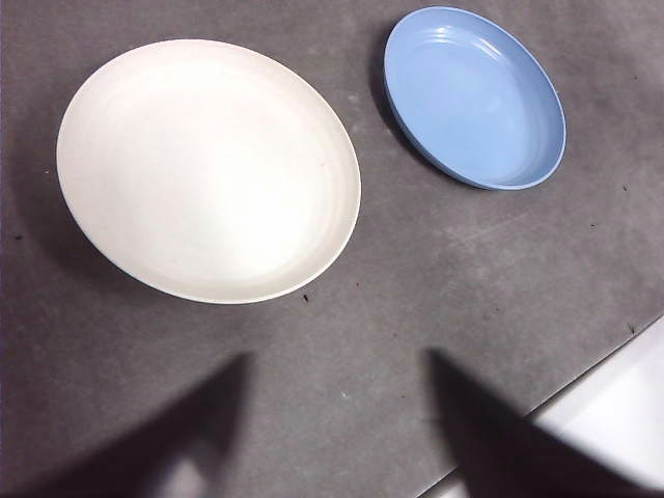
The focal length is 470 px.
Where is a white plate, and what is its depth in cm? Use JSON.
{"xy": [206, 171], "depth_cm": 34.3}
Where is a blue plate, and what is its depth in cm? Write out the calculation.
Pixel: (475, 97)
Opposite edges: (396, 24), (548, 176)
Size in the image = √((548 − 396)² + (176 − 24)²) = 215 px
Physical size ≈ 20.2 cm
Depth = focal length × physical size ÷ size in the image = 470 × 20.2 ÷ 215 = 44.2 cm
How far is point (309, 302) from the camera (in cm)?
34.2
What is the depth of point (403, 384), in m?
0.35
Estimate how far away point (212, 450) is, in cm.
9.2
